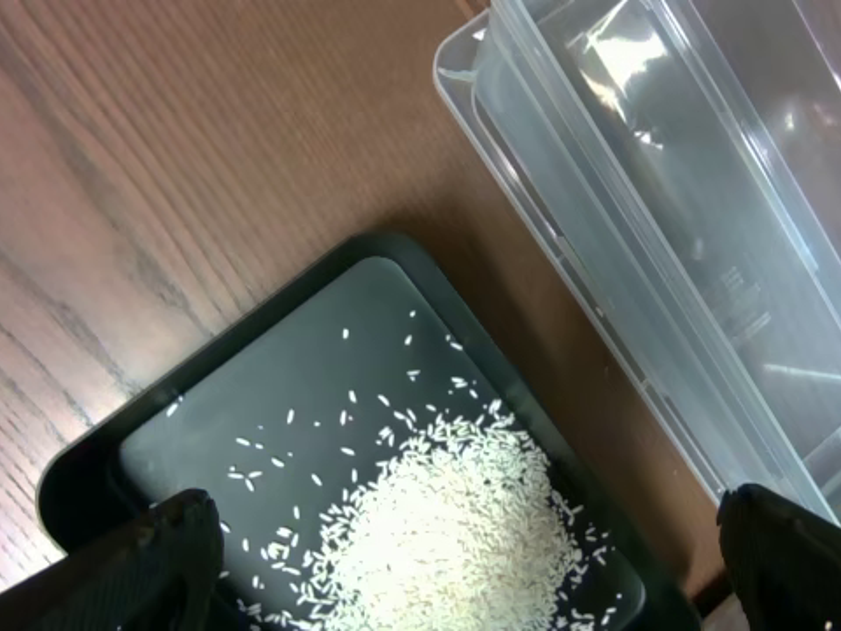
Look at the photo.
### I need the distance from the fingertips to the black tray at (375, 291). Answer in cm.
19.3 centimeters

